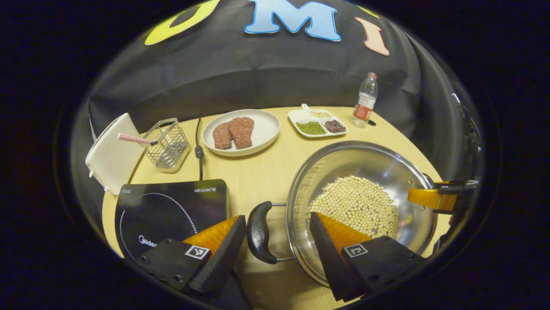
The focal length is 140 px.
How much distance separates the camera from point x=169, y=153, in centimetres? 25.3 centimetres
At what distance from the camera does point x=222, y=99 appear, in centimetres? 44.5 centimetres
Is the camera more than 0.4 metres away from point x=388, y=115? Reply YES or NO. YES
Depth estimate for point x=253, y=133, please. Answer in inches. 14.9 inches
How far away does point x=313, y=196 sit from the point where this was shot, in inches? 8.2 inches
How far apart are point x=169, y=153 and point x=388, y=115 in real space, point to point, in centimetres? 104.6 centimetres
